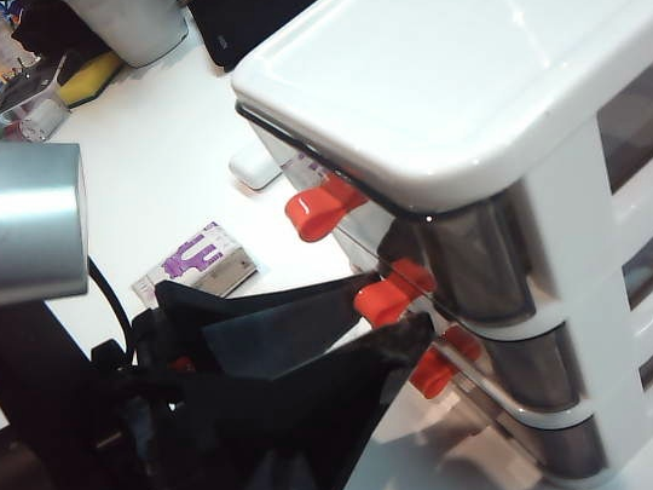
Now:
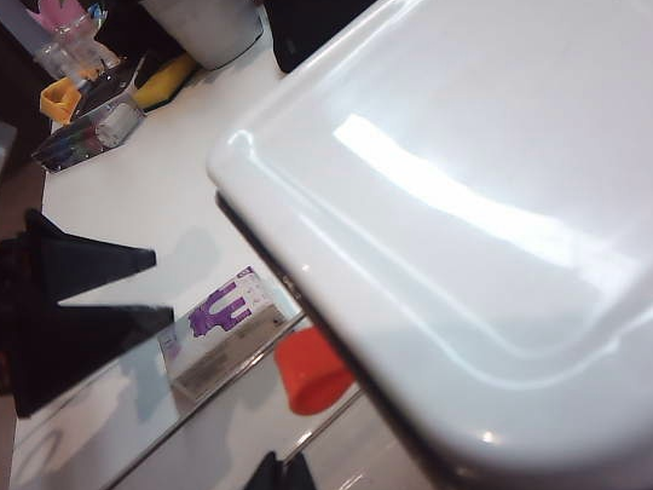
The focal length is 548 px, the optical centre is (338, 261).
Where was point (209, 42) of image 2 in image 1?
[136, 40]
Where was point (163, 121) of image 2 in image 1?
[92, 116]
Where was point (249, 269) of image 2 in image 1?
[214, 223]
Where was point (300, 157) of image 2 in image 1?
[313, 67]
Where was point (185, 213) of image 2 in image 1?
[132, 193]
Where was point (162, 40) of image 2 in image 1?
[84, 39]
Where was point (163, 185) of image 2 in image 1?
[103, 171]
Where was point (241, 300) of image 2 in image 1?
[211, 246]
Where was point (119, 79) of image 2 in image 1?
[40, 76]
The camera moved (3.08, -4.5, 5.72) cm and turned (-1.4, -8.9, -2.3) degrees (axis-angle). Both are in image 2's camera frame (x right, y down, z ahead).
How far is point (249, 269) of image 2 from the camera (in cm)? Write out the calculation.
Same point in image 1: (214, 223)
Lens distortion: small
Corrected for the turn = (214, 223) rotated by (1.4, 8.9, 2.3) degrees = (303, 207)
Parallax in y = 207 − 269 = -62 px
Pixels from centre = 207 − 261 = -54 px
Depth = (focal length × move down − pixels from centre × move ahead) ÷ parallax = (548 × (-4.5) − (-54) × 5.72) ÷ (-62) = (-2466 − (-308.88)) ÷ (-62) = -2157.12 ÷ (-62) = 34.8 cm
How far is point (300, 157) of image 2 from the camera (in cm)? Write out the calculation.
Same point in image 1: (313, 67)
Lens distortion: small
Corrected for the turn = (313, 67) rotated by (1.4, 8.9, 2.3) degrees = (407, 51)
Parallax in x = 407 − 300 = 107 px
Pixels from centre = 407 − 338 = 69 px
Depth = (focal length × move right − pixels from centre × move ahead) ÷ parallax = (548 × 3.08 − 69 × 5.72) ÷ 107 = (1687.84 − 394.68) ÷ 107 = 1293.16 ÷ 107 = 12.1 cm
